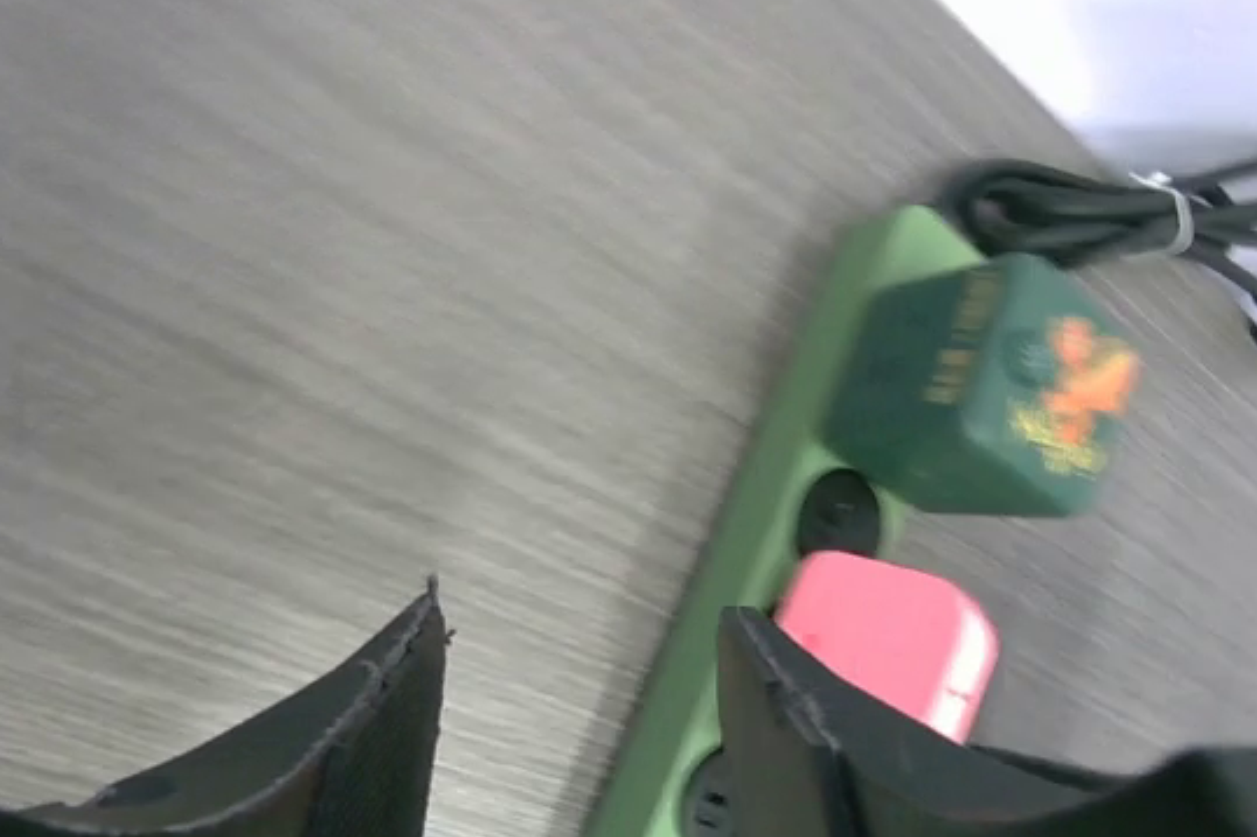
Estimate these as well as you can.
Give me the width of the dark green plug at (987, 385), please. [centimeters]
My estimate is 7.5 centimeters.

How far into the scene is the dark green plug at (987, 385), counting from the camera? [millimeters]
Around 230 millimeters.

